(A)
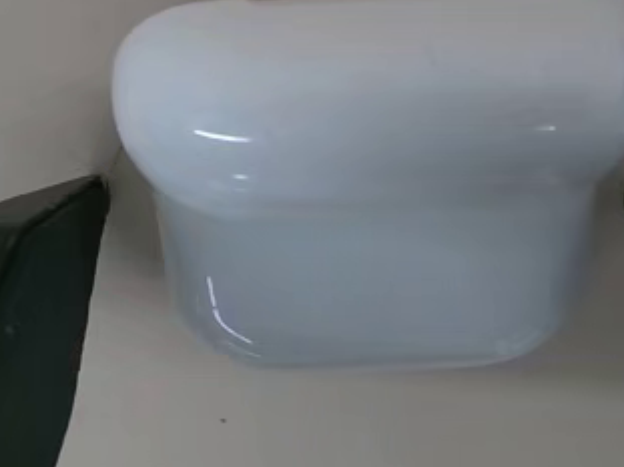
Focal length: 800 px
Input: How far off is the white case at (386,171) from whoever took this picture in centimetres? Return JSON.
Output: {"estimate_cm": 7}
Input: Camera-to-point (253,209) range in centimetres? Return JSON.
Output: {"estimate_cm": 7}
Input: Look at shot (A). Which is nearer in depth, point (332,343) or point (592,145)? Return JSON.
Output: {"estimate": "point (592,145)"}
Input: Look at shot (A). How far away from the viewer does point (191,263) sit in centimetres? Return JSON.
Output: {"estimate_cm": 9}
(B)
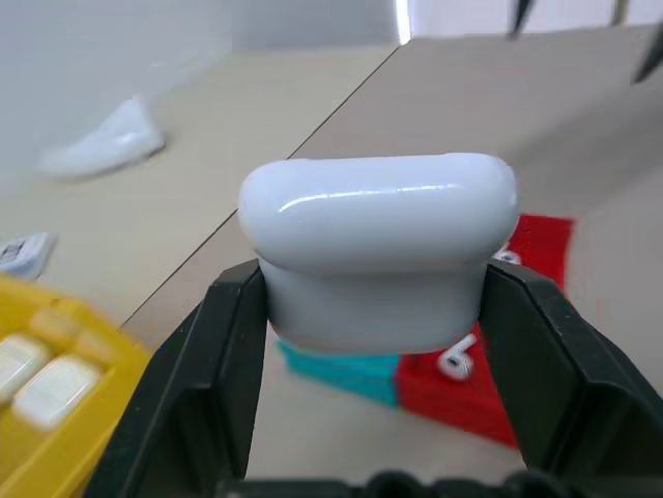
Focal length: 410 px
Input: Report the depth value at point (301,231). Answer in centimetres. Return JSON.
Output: {"estimate_cm": 7}
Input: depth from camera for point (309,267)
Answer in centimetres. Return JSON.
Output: {"estimate_cm": 8}
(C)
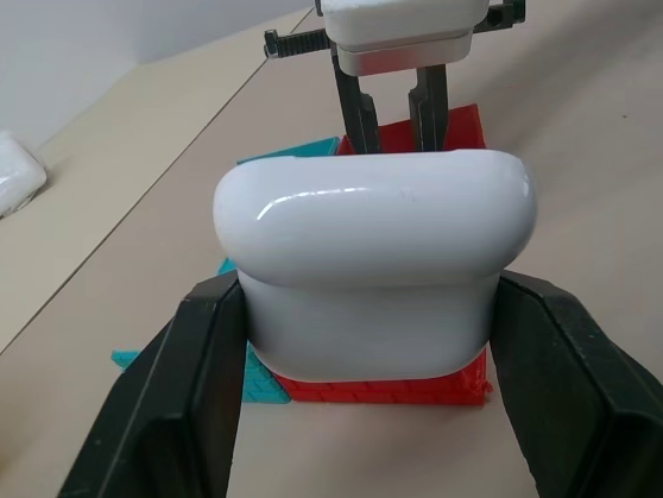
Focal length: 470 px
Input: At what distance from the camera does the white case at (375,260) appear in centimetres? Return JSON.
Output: {"estimate_cm": 7}
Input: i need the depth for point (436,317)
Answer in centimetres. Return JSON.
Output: {"estimate_cm": 9}
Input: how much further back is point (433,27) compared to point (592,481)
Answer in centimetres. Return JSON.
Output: {"estimate_cm": 6}
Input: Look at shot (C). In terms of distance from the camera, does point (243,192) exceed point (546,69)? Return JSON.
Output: {"estimate": false}
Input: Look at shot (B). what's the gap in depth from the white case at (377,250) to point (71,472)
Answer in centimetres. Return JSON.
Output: {"estimate_cm": 12}
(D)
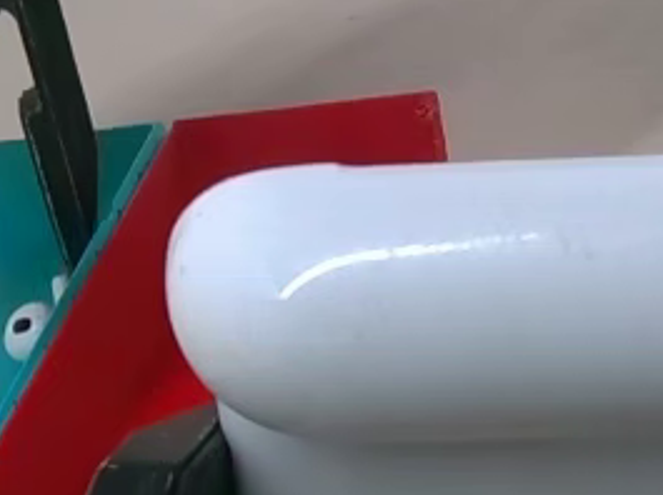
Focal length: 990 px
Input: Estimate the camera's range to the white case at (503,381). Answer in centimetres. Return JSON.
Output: {"estimate_cm": 7}
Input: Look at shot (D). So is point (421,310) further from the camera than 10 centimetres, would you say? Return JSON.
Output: {"estimate": false}
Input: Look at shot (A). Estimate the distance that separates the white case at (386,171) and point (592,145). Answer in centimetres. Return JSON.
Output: {"estimate_cm": 2}
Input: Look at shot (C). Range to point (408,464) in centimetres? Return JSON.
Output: {"estimate_cm": 14}
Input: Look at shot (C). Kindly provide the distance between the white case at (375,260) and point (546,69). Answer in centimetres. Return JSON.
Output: {"estimate_cm": 28}
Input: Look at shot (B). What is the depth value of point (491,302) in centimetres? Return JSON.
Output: {"estimate_cm": 9}
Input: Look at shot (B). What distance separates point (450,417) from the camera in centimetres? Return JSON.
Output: {"estimate_cm": 19}
